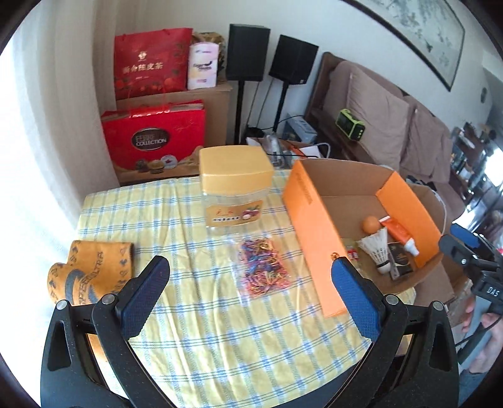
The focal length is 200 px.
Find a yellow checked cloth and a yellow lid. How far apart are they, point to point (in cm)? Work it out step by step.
Yellow checked cloth: at (212, 347), depth ~ 18.6 cm
Yellow lid: at (231, 170), depth ~ 21.9 cm
Gap in the image plane ~ 21.6 cm
Depth gap = 21.9 - 18.6 = 3.3 cm
Total distance = sqrt(gap in the image plane**2 + depth gap**2) = sqrt(21.6**2 + 3.3**2) = 21.9 cm
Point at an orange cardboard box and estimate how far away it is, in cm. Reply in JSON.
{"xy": [329, 196], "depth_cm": 40.6}
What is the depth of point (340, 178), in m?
0.374
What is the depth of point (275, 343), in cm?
20.1
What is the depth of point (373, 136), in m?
0.808
